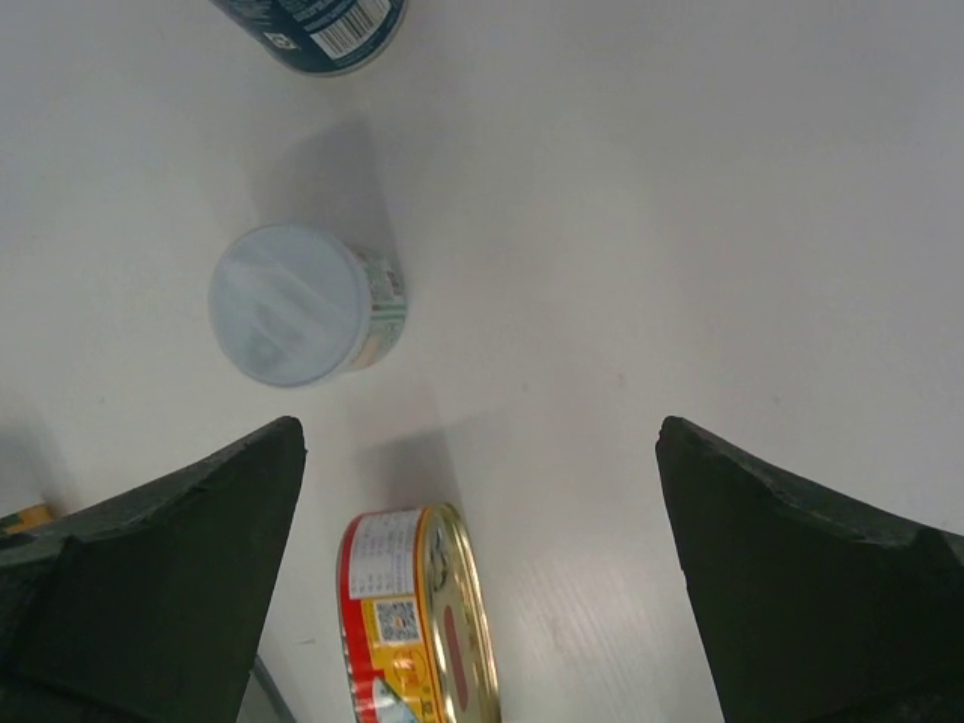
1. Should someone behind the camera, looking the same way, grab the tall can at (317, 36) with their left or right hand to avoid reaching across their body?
left
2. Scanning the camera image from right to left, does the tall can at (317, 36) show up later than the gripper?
yes
